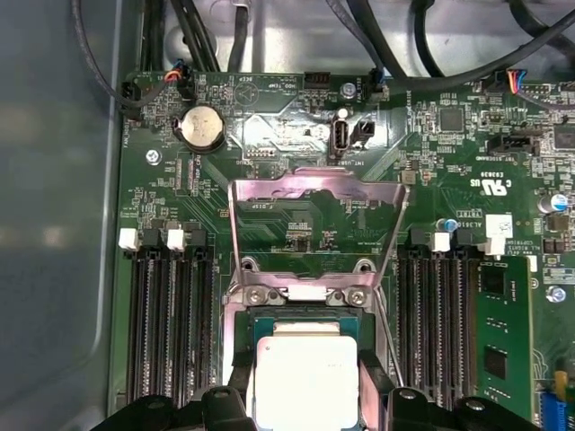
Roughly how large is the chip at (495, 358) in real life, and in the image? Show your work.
True size ≈ 1.1 cm
Edge pixels: (495, 349), (495, 375)
Apparent size = 375 − 349 = 26 px
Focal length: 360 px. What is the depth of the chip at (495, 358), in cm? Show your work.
Depth = focal length × true size / apparent size = 360 × 1.1 / 26 = 15.2 cm
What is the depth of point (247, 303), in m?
0.162
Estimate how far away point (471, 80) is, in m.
0.172
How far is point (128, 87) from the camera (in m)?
0.167
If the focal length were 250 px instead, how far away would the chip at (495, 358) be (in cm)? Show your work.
Depth = focal length × true size / apparent size = 250 × 1.1 / 26 = 10.6 cm
